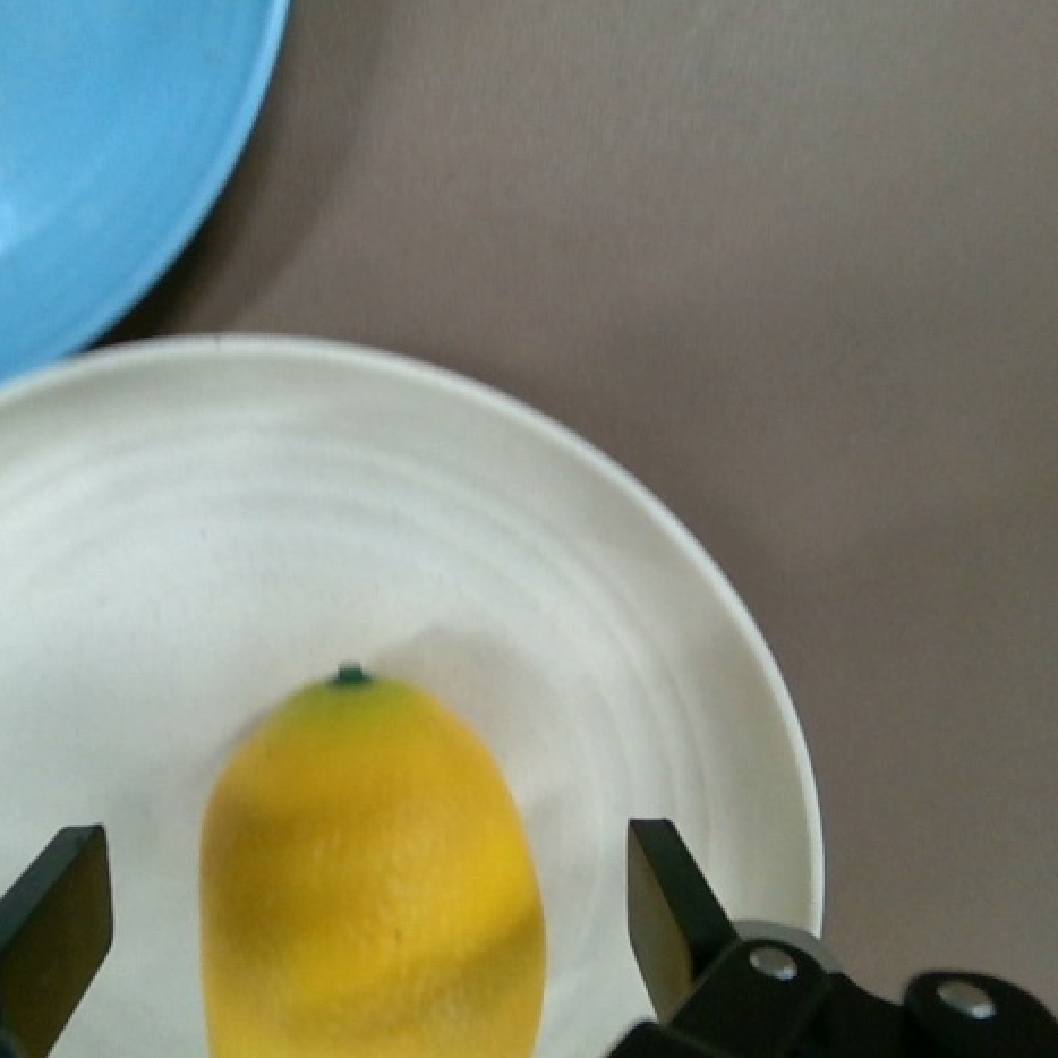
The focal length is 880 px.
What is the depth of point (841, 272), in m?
0.184
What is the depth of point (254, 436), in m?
0.172
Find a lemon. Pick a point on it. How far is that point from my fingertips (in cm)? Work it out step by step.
Where the fingertips would meet: pixel (369, 837), depth ≈ 16.4 cm
Lemon: pixel (368, 877), depth ≈ 14.1 cm
Ahead = object depth − fingertip depth = 14.1 − 16.4 = -2.3 cm
Right of the fingertips ≈ 0.1 cm
Down from the fingertips ≈ -0.2 cm
Total distance = √(ahead² + right² + down²) = √((-2.3)² + 0.1² + (-0.2)²) = 2.3 cm
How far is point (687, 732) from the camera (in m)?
0.170
